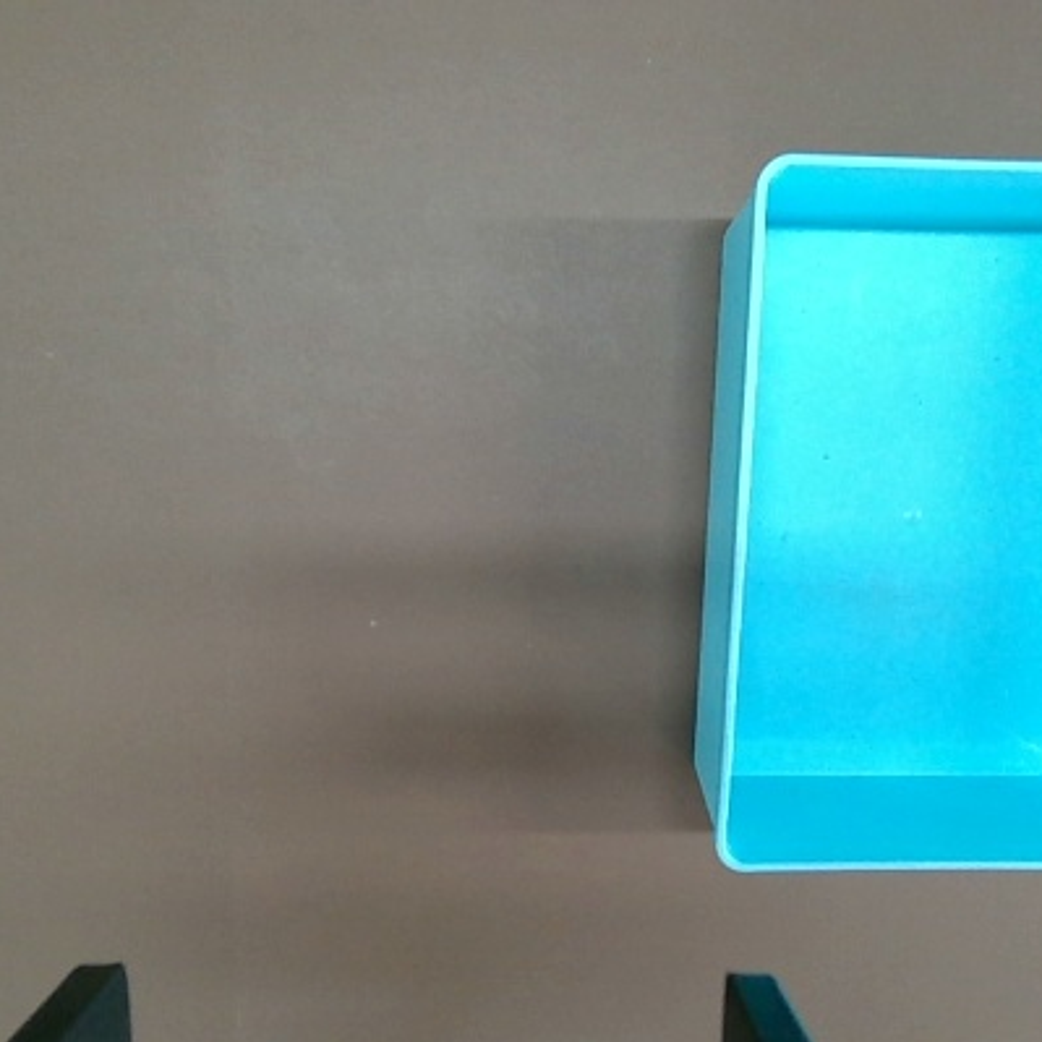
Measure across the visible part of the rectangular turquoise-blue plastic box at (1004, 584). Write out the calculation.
True size: about 31.8 cm
Opposite edges: (989, 866), (1027, 162)
Size in the image = sqrt((1027 - 989)^2 + (866 - 162)^2) = 705 px
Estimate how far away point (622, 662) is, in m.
0.565
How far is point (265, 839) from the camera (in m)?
0.585
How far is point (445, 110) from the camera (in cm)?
50.0
